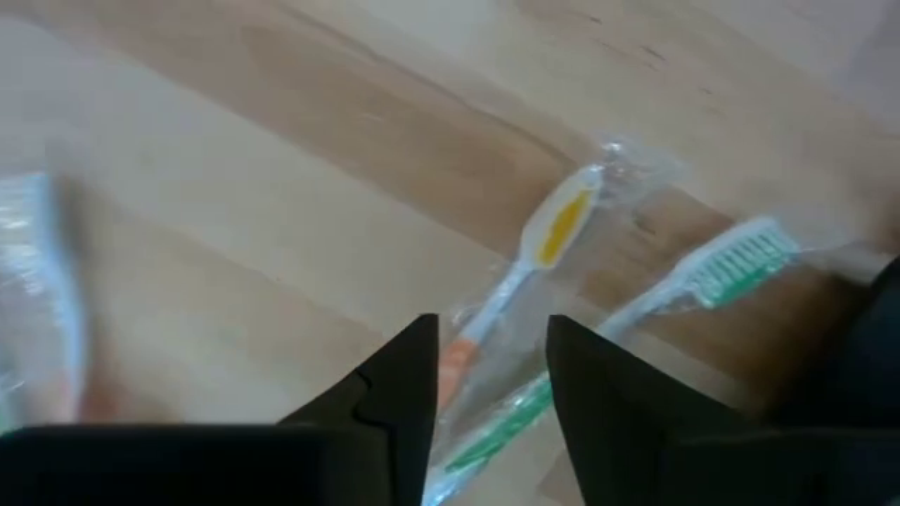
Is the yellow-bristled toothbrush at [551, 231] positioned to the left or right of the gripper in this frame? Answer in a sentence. The yellow-bristled toothbrush at [551, 231] lies to the gripper's right.
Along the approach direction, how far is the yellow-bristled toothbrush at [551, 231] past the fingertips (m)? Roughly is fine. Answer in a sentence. Counting only the direction the gripper points, the yellow-bristled toothbrush at [551, 231] is ahead of the jaw tips by 0.04 m.
